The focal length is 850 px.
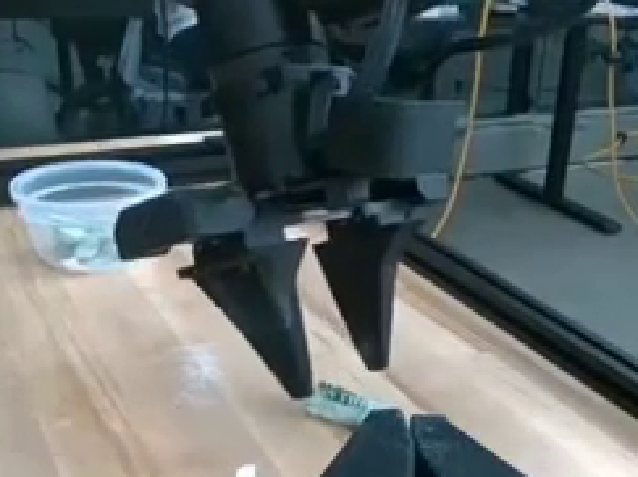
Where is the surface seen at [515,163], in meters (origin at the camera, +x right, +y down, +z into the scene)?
(0.855, -0.320, 3.689)

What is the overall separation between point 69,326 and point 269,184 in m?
0.201

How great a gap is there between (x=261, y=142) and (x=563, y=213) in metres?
3.185

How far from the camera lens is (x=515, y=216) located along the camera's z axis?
338.5 centimetres

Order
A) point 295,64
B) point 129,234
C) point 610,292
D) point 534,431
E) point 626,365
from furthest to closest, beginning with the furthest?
1. point 610,292
2. point 626,365
3. point 534,431
4. point 295,64
5. point 129,234

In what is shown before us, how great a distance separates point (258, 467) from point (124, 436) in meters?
0.071

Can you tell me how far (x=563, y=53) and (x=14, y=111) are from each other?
2.104 metres

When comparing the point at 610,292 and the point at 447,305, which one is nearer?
the point at 447,305

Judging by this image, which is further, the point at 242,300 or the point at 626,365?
the point at 626,365

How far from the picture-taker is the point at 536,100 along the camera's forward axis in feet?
12.946

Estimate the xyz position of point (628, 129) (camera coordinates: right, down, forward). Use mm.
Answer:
(1579, -551, 4326)

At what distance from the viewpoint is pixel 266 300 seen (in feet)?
1.218

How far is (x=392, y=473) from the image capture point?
8.4 centimetres

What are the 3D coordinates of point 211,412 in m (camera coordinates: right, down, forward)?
(-0.054, 0.088, 0.424)

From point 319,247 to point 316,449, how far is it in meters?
0.103

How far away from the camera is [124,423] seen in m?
0.415

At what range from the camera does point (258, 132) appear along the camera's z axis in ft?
1.236

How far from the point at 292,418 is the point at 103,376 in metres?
0.111

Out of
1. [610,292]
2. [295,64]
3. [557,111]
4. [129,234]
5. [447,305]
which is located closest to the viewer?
[129,234]

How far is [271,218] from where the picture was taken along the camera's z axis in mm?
370

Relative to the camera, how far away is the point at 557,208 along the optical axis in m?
3.411

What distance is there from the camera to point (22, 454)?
0.388m

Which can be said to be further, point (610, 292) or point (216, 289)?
point (610, 292)
